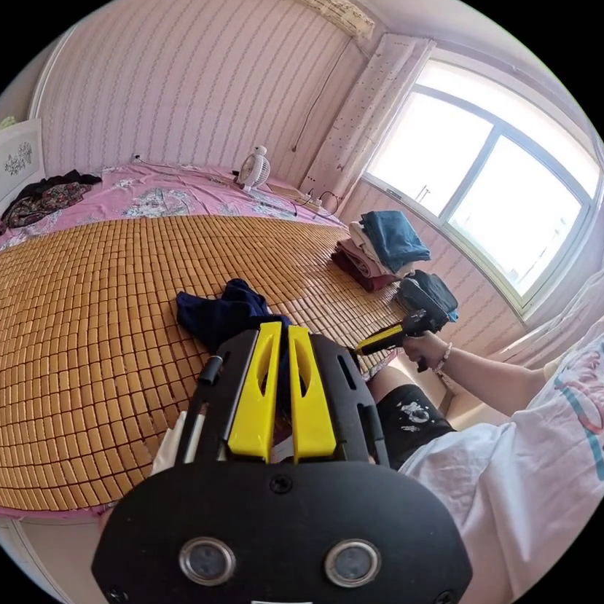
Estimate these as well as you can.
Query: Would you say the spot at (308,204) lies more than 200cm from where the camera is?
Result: no
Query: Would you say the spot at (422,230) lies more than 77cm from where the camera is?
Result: yes
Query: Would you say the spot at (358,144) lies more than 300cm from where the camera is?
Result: no
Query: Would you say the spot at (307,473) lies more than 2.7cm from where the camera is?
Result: yes
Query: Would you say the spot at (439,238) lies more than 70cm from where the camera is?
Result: yes
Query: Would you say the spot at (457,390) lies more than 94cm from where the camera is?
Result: yes
